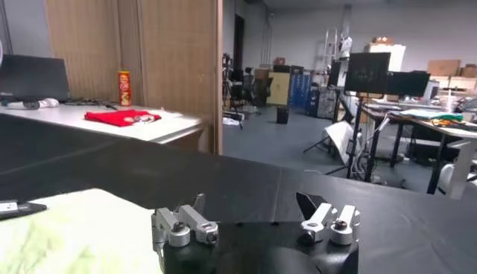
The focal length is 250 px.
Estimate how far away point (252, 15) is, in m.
7.034
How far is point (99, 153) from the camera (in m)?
0.677
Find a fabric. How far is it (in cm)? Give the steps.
Position in the image: (121, 118)
Opposite edges: (89, 120), (159, 116)
Size in pixels = sqrt((159 - 89)^2 + (120 - 116)^2) = 70 px
Real size ≈ 29.3 cm
Depth = focal length * real size / size in pixels = 250 * 29.3 / 70 = 104.6 cm
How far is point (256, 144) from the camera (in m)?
3.684
